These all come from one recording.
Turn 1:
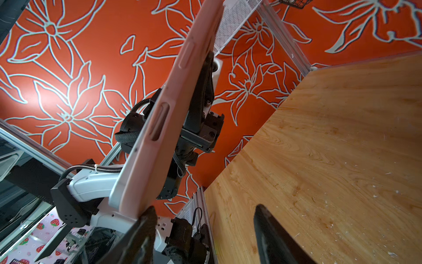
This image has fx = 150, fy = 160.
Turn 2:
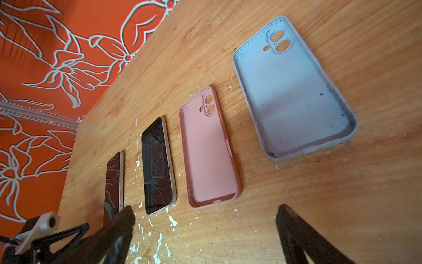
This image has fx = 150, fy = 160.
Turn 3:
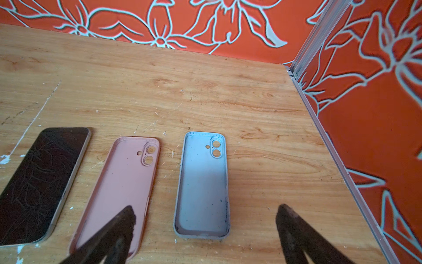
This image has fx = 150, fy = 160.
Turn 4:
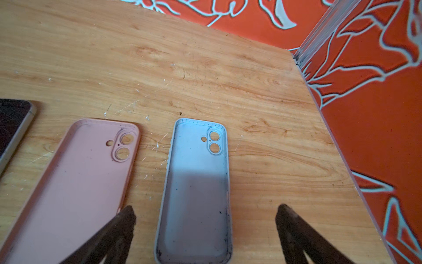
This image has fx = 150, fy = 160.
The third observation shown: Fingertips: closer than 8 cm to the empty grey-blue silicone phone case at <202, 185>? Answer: No.
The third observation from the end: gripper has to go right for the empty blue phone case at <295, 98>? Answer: Yes.
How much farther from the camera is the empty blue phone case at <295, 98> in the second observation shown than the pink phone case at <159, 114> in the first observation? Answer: 6.4 cm.
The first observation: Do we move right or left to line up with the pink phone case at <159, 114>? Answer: Left.
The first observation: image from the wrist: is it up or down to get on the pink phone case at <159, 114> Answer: Up.
